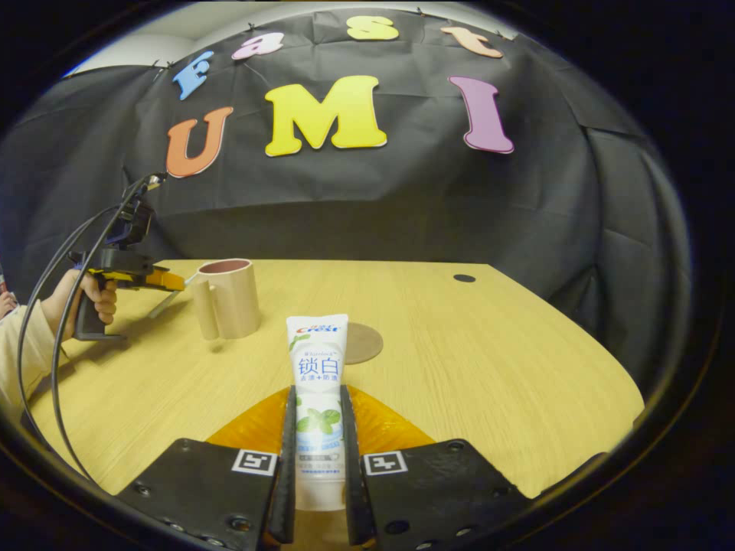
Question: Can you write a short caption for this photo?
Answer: A gripper holds a tube of toothpaste over a wooden table while another hand-held gripper works near a mug.

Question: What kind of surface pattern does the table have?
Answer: The table has a light wood-grain pattern.

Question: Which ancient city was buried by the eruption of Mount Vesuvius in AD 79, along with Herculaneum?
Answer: Pompeii

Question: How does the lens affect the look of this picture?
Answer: It is a wide fisheye view, with curved edges and dark corners around the scene.

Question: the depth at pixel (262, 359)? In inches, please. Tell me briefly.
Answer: The distance between the lens and pixel (262, 359) is 9.9 inches.

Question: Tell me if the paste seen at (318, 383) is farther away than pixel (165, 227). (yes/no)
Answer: No

